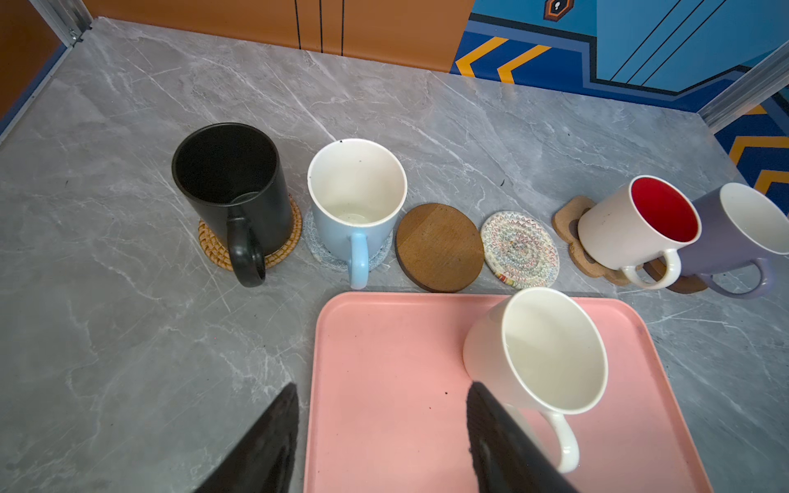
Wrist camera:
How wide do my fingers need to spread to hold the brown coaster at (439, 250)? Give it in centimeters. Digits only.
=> 10.9
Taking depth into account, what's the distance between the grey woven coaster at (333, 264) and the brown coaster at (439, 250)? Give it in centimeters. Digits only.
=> 12.5
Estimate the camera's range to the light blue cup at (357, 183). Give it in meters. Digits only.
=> 0.288
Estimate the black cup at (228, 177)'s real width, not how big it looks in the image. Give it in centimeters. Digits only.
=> 7.3
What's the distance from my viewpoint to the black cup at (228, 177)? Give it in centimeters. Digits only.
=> 27.8
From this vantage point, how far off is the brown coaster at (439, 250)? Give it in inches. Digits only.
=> 12.9
